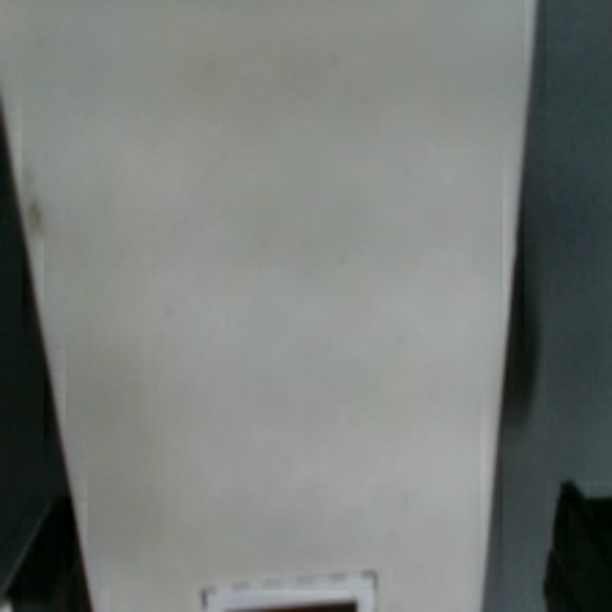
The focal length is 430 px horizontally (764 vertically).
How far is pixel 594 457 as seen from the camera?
4.30 inches
